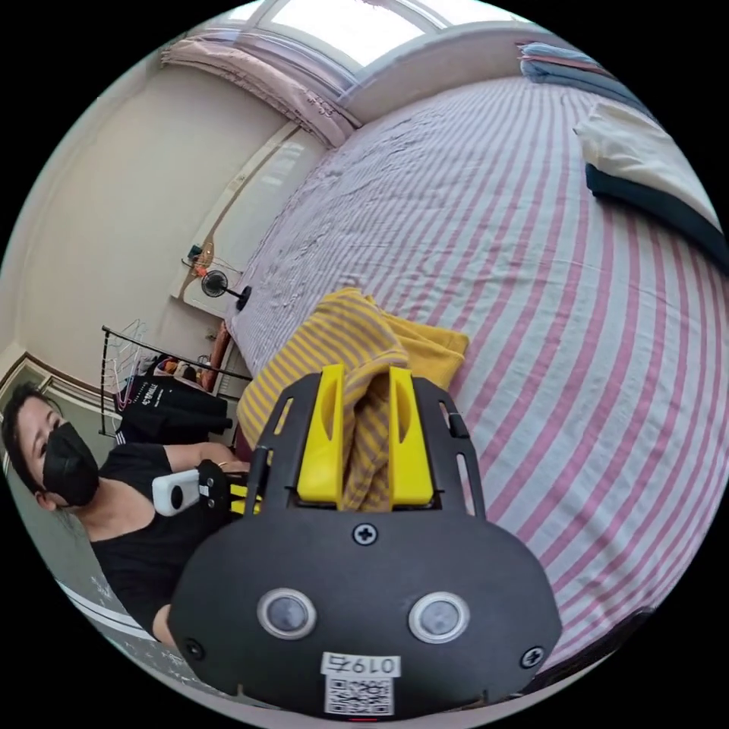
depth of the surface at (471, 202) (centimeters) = 37.4
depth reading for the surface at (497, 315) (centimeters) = 28.9
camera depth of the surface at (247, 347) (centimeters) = 116.7
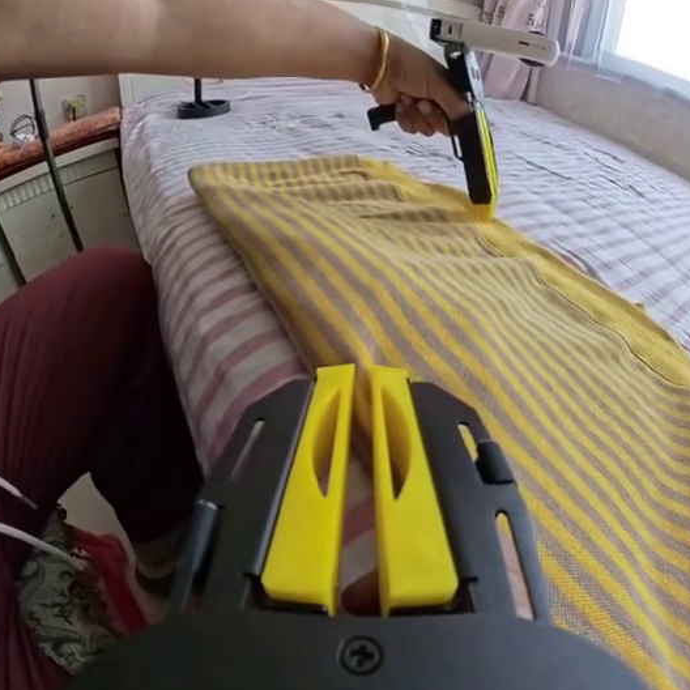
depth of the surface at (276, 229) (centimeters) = 39.3
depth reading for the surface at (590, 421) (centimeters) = 26.2
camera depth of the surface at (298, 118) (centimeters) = 127.3
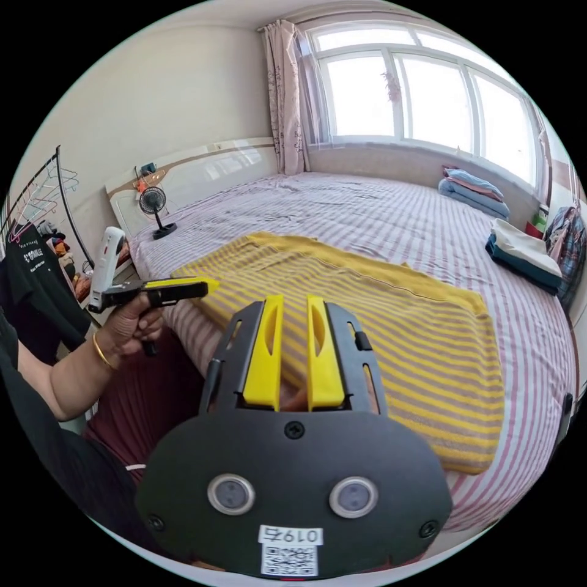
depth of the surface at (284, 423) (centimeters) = 4.7
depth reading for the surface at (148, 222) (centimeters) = 143.7
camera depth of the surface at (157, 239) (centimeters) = 108.5
